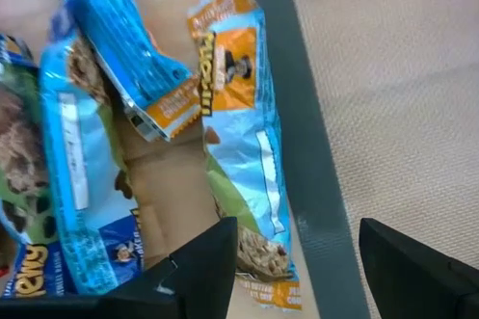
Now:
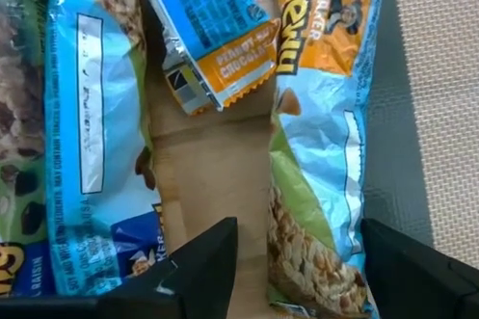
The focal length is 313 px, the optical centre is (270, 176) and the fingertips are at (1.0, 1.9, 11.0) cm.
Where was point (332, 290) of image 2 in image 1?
[262, 260]
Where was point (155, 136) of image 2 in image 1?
[129, 159]
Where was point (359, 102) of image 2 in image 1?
[268, 122]
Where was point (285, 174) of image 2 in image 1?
[219, 185]
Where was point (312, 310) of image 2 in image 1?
[255, 275]
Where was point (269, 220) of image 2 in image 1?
[215, 217]
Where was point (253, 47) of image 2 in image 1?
[184, 95]
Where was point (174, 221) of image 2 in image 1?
[149, 219]
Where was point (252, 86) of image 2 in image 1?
[189, 120]
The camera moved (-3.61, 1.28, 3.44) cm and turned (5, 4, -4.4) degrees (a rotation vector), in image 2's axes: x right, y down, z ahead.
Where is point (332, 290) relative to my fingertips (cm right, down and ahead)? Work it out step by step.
Match in image 1: (262, 260)
Lens distortion: small
With the camera's turn undone = (262, 260) rotated by (-5, -4, 4.4) degrees = (232, 289)
Shift in x = 232 − 332 = -100 px
Pixels from centre = 232 − 270 = -38 px
Depth = (focal length × move right − pixels from centre × move ahead) ÷ shift = (313 × (-3.61) − (-38) × 3.44) ÷ (-100) = (-1129.93 − (-130.72)) ÷ (-100) = -999.21 ÷ (-100) = 10.0 cm
Right of the camera = (x − centre x) × depth ÷ focal length = (332 − 270) × 10.0 ÷ 313 = 2.0 cm
Down from the camera = (y − centre y) × depth ÷ focal length = (290 − 176) × 10.0 ÷ 313 = 3.6 cm
Offset = (right, down, depth) − fingertips = (2.0, 3.6, 10.0) − (1.0, 1.9, 11.0) = (1.0, 1.7, -1.0) cm
Between the fingers? maybe
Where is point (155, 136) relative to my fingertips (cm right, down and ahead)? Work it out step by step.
Match in image 1: (129, 159)
Lens distortion: small
With the camera's turn undone = (129, 159) rotated by (-5, -4, 4.4) degrees = (103, 174)
Shift in x = 103 − 155 = -52 px
Pixels from centre = 103 − 270 = -167 px
Depth = (focal length × move right − pixels from centre × move ahead) ÷ shift = (313 × (-3.61) − (-167) × 3.44) ÷ (-52) = (-1129.93 − (-574.48)) ÷ (-52) = -555.45 ÷ (-52) = 10.7 cm
Right of the camera = (x − centre x) × depth ÷ focal length = (155 − 270) × 10.7 ÷ 313 = -3.9 cm
Down from the camera = (y − centre y) × depth ÷ focal length = (136 − 176) × 10.7 ÷ 313 = -1.4 cm
Offset = (right, down, depth) − fingertips = (-3.9, -1.4, 10.7) − (1.0, 1.9, 11.0) = (-4.9, -3.3, -0.3) cm
Between the fingers? no
